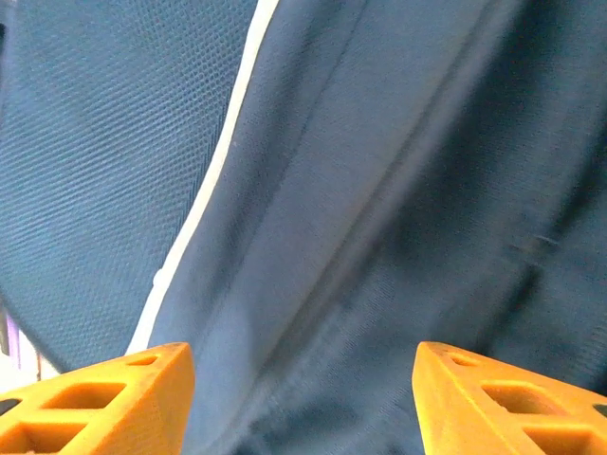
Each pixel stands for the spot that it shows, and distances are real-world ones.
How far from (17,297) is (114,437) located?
0.14 meters

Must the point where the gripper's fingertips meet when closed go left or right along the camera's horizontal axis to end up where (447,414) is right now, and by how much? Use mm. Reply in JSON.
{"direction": "right", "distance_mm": 29}

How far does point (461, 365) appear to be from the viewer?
0.08 m

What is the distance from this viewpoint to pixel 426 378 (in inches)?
3.37

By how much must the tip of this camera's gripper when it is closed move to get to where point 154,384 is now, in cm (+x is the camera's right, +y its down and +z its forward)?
(-2.9, -0.3, -2.2)

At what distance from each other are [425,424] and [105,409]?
68mm

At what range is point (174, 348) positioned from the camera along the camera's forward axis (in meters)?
0.09

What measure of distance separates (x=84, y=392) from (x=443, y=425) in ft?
0.24

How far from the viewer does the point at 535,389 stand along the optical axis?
69 millimetres

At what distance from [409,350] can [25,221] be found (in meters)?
0.15

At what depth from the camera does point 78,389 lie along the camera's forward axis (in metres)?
0.07

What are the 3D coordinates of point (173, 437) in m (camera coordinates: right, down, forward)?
(-0.028, 0.047, 0.082)

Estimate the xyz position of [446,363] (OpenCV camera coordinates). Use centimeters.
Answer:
(3.0, 2.9, 7.8)

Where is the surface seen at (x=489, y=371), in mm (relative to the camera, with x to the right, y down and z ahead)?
(38, 30, 75)

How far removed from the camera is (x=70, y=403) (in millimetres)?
70

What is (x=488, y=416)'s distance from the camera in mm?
60

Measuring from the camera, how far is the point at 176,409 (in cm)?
8.5

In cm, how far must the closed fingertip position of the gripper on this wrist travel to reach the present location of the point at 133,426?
4.2

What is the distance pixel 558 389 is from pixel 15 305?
0.19 metres

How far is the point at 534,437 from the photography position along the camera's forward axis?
0.06 metres
